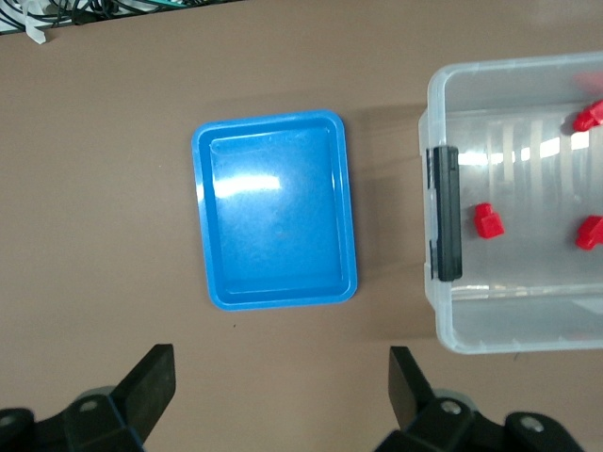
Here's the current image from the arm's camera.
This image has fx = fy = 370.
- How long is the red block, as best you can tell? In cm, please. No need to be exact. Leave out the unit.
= 6
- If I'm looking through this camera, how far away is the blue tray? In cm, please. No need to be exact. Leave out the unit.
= 66
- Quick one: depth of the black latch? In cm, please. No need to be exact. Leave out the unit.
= 48
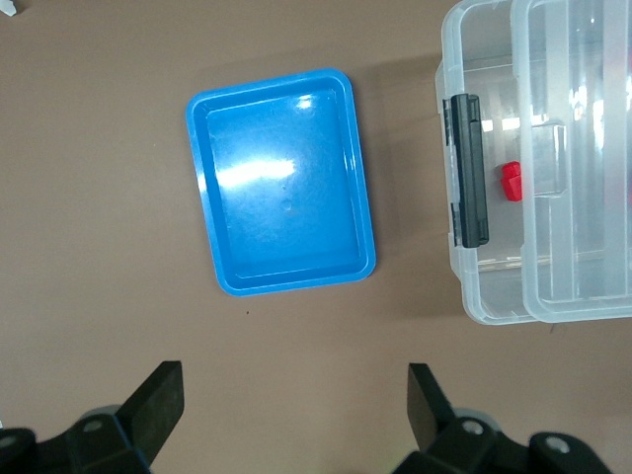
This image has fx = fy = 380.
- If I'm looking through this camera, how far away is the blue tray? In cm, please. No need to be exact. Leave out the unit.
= 63
